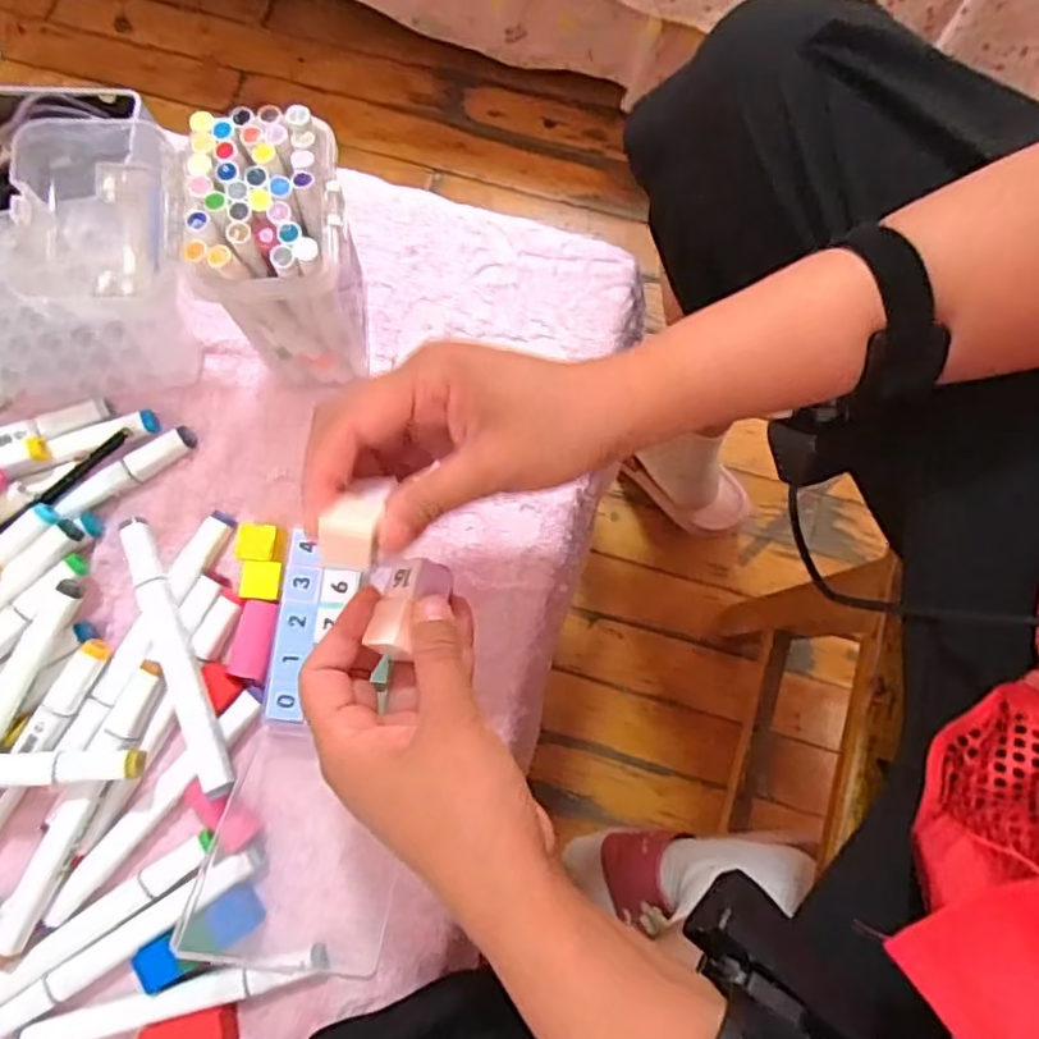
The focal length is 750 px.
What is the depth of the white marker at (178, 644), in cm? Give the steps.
Opposite edges: (126, 521), (224, 795)
True size across the view ≈ 15.2 cm
Apparent size = √((224 − 126)² + (795 − 521)²) = 291 px
Distance = focal length × true size / apparent size = 750 × 15.2 / 291 = 39.2 cm
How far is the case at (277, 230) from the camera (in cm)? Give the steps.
Opposite edges: (266, 105), (295, 385)
True size across the view ≈ 14.0 cm
Apparent size = √((295 − 266)² + (385 − 105)²) = 281 px
Distance = focal length × true size / apparent size = 750 × 14.0 / 281 = 37.4 cm
